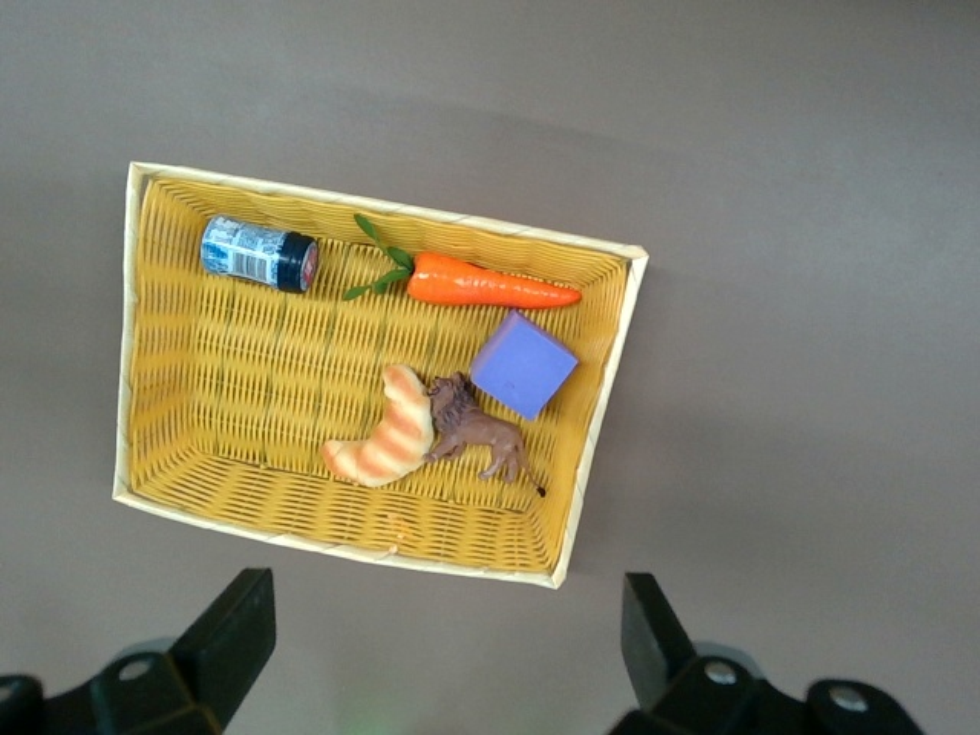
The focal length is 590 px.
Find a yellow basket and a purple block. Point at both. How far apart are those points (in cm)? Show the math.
Yellow basket: pixel (242, 374), depth ≈ 53.0 cm
Purple block: pixel (522, 366), depth ≈ 46.8 cm
Difference in the image plane ≈ 24.8 cm
Depth difference = 53.0 − 46.8 = 6.2 cm
Straight-line distance = √(difference in the image plane² + depth difference²) = √(24.8² + 6.2²) = 25.6 cm
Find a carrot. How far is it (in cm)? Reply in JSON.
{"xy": [440, 279], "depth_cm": 47.8}
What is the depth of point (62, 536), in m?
0.57
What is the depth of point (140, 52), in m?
0.48
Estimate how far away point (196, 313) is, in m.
0.52
